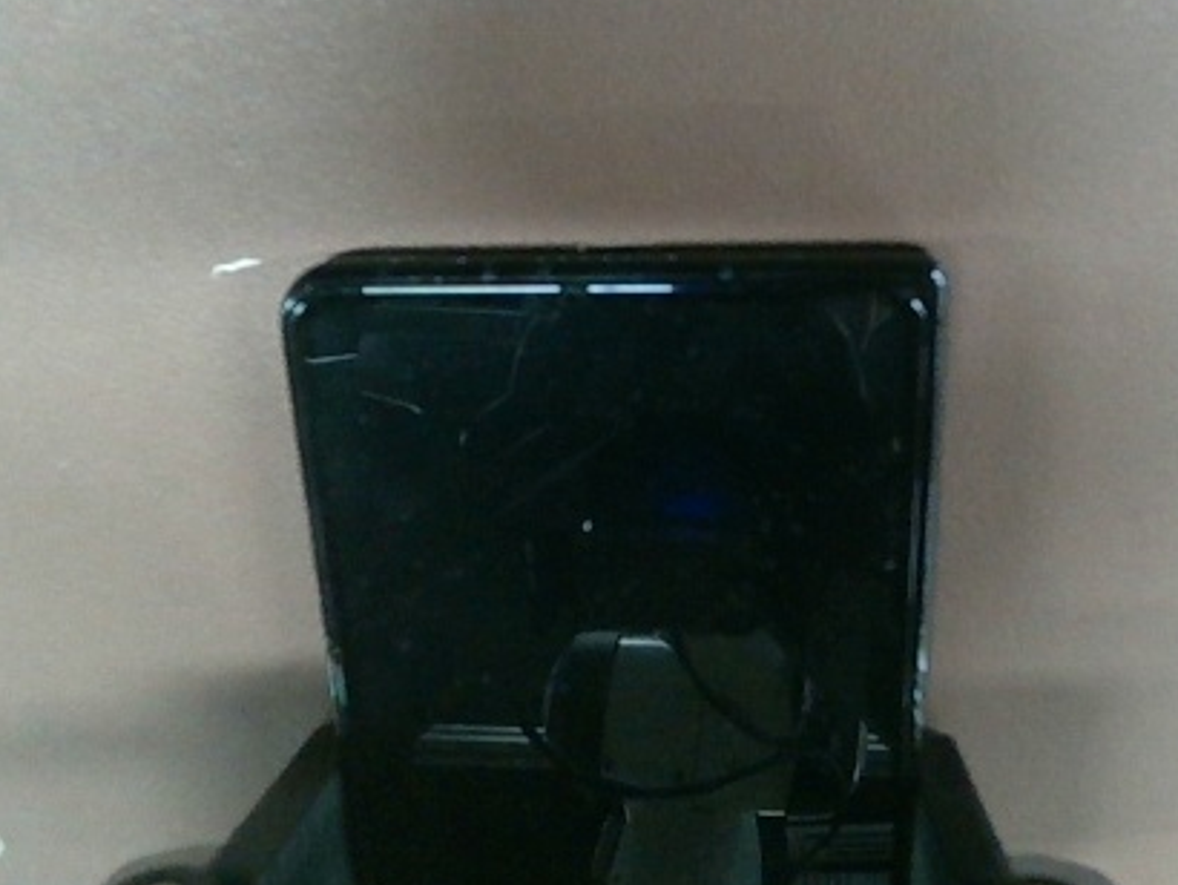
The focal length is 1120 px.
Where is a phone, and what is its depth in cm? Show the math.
Location: (610, 475)
Edges: (329, 654), (921, 647)
Size in the image = sqrt((921 - 329)^2 + (654 - 647)^2) = 592 px
Physical size ≈ 6.9 cm
Depth = focal length * physical size / size in the image = 1120 * 6.9 / 592 = 13.1 cm
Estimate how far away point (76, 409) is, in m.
0.130
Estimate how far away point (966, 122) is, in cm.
12.0
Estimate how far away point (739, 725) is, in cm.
12.9
